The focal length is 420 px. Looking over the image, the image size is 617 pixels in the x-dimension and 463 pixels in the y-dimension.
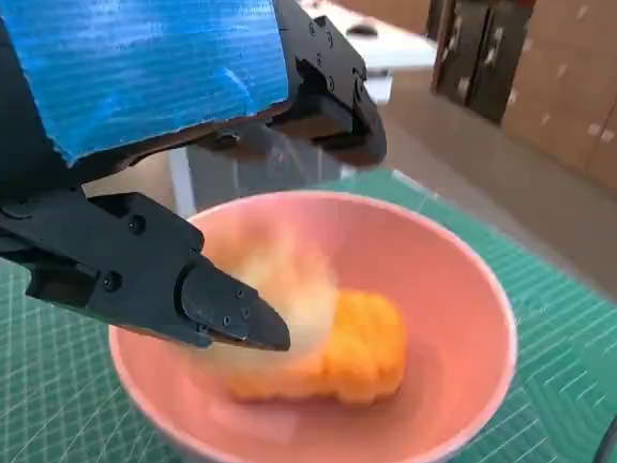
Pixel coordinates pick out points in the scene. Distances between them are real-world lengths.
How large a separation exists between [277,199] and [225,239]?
0.045m

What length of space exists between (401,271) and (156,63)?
22.8 cm

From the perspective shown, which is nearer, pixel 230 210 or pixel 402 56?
pixel 230 210

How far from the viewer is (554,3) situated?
2.214 metres

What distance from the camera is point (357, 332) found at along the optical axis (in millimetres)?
228

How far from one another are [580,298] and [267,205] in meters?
0.277

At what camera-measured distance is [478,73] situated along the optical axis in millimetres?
2856

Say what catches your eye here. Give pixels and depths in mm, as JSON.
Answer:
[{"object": "orange bread", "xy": [358, 345], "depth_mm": 222}, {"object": "pink bowl", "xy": [462, 317], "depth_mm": 228}]

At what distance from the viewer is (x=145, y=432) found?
24.6 centimetres

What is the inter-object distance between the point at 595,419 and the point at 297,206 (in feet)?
0.750

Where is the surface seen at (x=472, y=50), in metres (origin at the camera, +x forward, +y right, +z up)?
(2.848, 1.120, 1.230)

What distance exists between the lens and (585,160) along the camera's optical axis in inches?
85.06

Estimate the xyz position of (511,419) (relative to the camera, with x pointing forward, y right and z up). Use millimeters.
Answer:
(262, 125, -116)

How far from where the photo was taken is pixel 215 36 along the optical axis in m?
0.065

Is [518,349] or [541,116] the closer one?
[518,349]

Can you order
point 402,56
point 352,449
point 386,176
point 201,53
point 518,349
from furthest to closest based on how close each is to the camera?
point 402,56
point 386,176
point 518,349
point 352,449
point 201,53

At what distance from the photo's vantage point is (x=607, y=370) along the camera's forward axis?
29.6 cm

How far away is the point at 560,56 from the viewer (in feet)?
7.277
